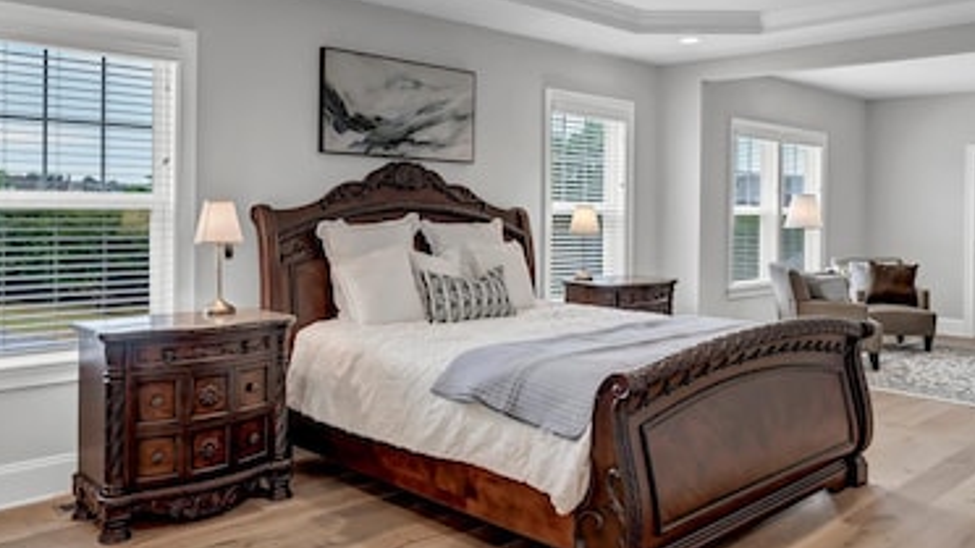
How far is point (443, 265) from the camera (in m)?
4.625
